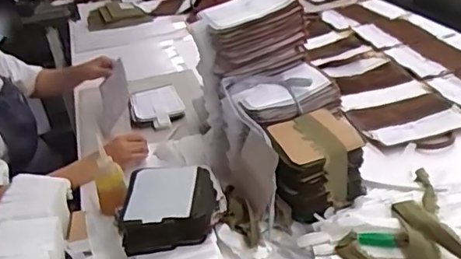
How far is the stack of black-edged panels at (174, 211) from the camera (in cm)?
90.7
